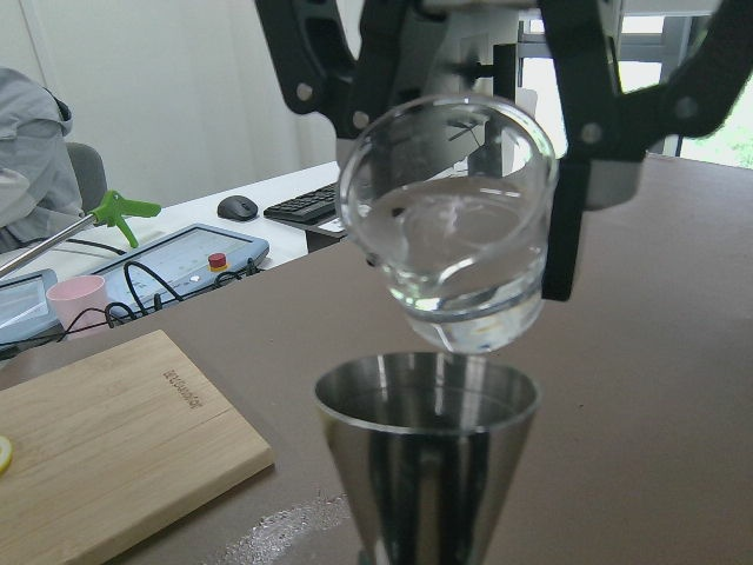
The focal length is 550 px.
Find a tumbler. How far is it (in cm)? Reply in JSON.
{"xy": [453, 224], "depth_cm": 14.4}
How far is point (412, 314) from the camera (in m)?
0.162
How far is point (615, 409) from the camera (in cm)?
45.8
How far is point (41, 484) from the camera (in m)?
0.398
